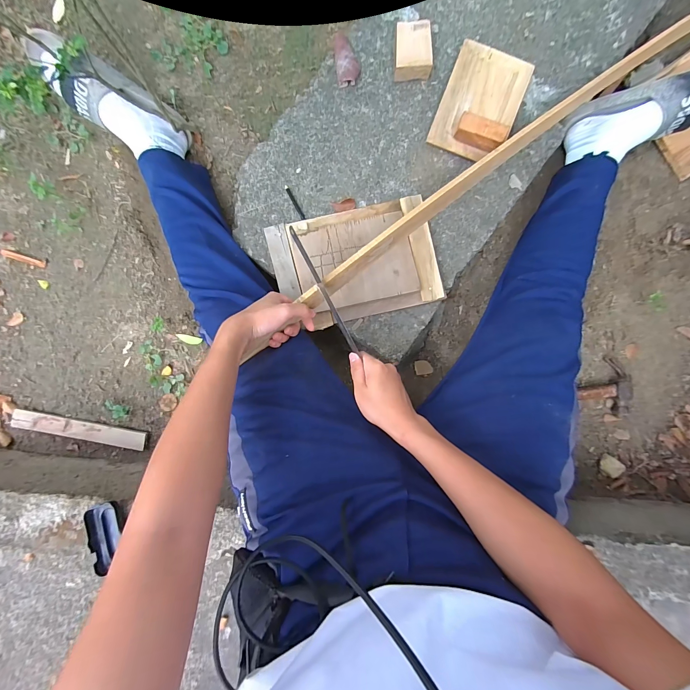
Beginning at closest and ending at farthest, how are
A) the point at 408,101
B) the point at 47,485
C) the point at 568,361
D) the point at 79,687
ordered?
the point at 79,687, the point at 568,361, the point at 47,485, the point at 408,101

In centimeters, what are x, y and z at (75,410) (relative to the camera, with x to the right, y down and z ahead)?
(-61.4, 14.9, 70.9)

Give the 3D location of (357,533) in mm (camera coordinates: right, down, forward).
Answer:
(13, 213, 360)

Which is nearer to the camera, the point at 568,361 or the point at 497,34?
the point at 568,361

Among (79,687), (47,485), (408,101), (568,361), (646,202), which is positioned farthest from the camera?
(646,202)

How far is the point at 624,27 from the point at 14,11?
136.3 centimetres

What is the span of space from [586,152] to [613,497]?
759 millimetres

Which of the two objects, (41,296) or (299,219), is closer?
(299,219)

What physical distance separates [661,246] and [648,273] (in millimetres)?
109

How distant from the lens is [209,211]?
0.607 meters

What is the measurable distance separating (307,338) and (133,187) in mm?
567

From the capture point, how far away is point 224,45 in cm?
71.1

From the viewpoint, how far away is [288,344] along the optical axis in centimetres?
51.7

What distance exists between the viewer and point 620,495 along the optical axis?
0.711 m

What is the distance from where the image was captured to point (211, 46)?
721mm

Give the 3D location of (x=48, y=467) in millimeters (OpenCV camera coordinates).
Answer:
(-613, 252, 646)

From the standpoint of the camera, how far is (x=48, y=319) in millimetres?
710

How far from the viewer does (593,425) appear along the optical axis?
2.367ft

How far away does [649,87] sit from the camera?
0.652 m

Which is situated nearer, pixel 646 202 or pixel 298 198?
pixel 298 198

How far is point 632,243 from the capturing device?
2.566ft

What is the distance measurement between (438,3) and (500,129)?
0.329 metres

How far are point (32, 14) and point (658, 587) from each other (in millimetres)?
1717
